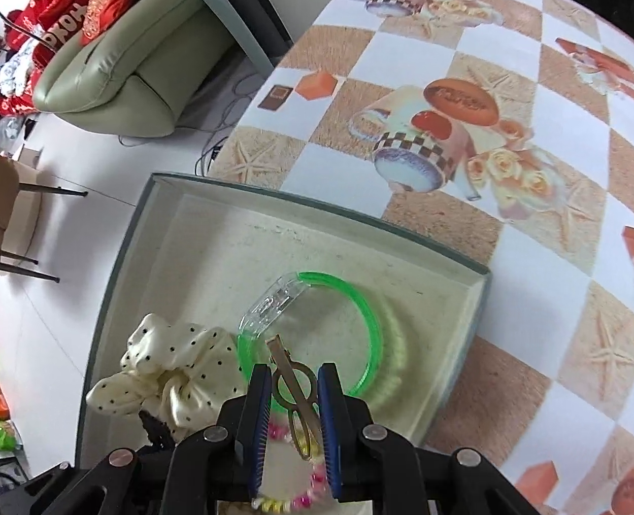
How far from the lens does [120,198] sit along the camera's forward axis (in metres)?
1.090

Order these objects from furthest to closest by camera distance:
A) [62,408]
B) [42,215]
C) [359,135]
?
[42,215], [62,408], [359,135]

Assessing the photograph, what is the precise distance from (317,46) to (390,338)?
23.4cm

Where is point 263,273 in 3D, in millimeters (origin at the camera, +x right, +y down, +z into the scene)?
(-32, 9, 185)

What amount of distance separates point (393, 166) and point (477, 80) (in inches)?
4.00

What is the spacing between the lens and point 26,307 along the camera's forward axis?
1239 millimetres

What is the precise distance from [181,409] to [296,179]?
0.157 m

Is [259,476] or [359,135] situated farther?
[359,135]

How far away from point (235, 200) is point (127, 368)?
12.6 centimetres

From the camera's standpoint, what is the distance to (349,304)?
0.546ft

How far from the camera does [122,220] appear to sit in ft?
3.463

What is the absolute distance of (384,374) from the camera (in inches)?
6.03

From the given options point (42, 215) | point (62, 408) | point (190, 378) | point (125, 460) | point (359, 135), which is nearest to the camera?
point (125, 460)

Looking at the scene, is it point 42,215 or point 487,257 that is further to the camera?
point 42,215

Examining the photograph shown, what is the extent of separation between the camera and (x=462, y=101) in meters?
0.177

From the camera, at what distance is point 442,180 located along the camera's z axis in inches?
6.72

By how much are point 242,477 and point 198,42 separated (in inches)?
40.39

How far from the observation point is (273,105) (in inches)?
8.56

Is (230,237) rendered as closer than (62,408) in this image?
Yes

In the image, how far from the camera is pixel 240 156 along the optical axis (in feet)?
0.703

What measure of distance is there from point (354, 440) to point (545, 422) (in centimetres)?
13.5

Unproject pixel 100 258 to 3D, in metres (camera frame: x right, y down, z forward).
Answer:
(-0.875, -0.022, 1.059)

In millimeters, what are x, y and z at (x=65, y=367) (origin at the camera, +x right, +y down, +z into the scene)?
(-1145, 468, 1020)
